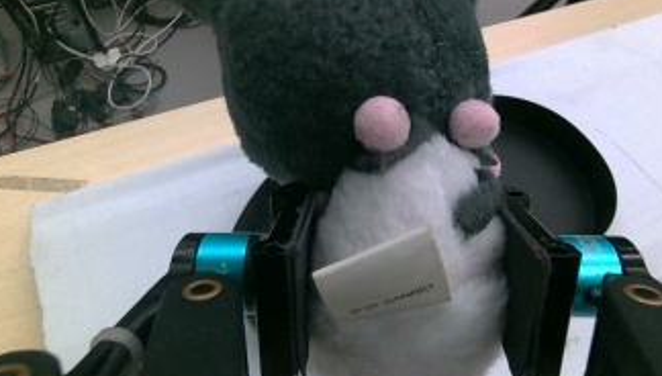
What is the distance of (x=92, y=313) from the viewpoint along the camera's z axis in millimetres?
285

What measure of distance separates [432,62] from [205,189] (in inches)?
11.56

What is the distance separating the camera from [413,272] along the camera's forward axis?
6.7 centimetres

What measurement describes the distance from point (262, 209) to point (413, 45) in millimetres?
248

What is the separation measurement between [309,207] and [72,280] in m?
0.281

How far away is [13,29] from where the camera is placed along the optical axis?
1.331m

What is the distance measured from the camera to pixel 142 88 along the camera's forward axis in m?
1.248

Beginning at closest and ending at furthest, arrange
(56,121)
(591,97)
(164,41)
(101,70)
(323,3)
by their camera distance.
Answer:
(323,3), (591,97), (56,121), (101,70), (164,41)

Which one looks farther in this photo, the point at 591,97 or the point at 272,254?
the point at 591,97

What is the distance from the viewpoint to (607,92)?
0.423 metres

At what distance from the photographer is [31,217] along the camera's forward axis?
0.322 meters

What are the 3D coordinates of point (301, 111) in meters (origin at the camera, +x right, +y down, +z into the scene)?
(-0.005, -0.012, 0.071)

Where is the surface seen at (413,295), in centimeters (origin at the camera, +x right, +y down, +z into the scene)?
(1.3, 1.7, 6.9)

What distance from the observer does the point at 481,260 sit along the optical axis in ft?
0.250

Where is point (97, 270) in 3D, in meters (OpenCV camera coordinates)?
(-0.156, 0.056, 0.301)

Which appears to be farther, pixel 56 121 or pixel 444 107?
pixel 56 121

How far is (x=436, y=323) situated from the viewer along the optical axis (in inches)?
2.93

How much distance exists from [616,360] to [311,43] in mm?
63

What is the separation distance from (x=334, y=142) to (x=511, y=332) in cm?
4.6

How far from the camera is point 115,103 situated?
121.2 centimetres

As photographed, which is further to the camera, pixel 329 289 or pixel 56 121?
pixel 56 121

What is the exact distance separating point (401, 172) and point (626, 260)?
0.042 m

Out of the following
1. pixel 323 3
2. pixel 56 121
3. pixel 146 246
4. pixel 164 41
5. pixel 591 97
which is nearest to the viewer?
pixel 323 3
